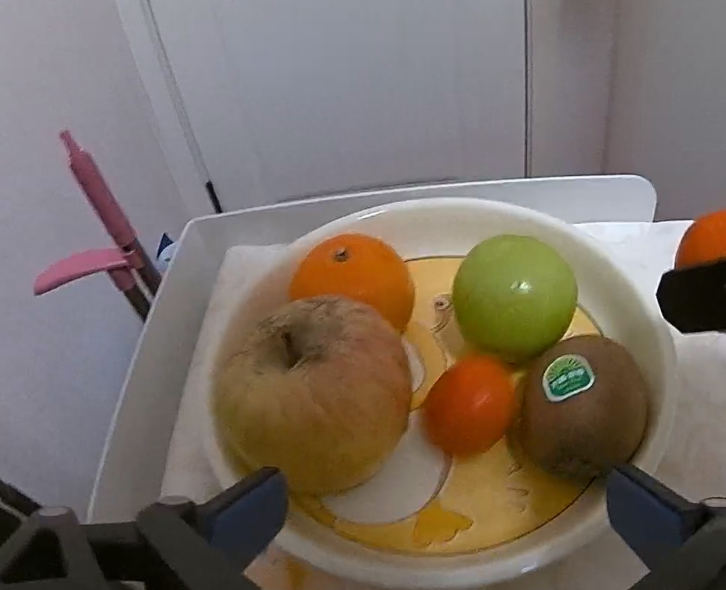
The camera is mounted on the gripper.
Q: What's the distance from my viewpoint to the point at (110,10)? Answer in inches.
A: 37.5 in
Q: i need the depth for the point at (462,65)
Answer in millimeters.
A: 1087 mm
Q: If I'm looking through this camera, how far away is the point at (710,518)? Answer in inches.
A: 3.3 in
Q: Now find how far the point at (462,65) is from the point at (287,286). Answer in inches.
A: 38.3 in
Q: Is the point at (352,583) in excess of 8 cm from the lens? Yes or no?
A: yes
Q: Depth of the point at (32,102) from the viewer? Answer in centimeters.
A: 75.1 cm
